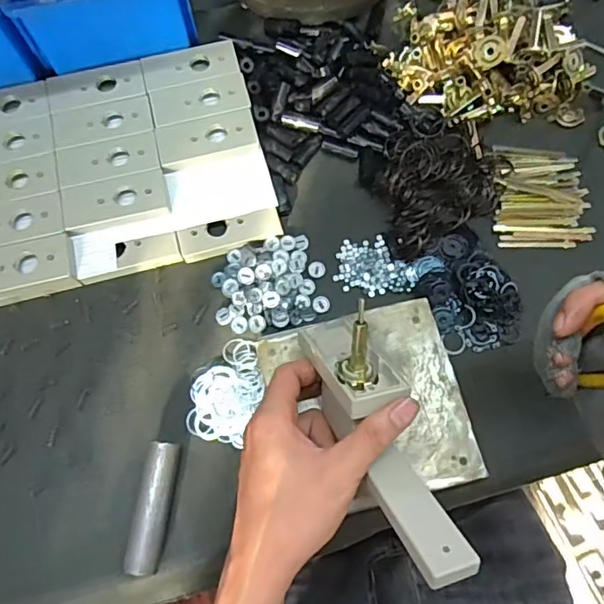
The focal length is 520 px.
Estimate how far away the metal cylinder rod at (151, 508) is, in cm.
40.2
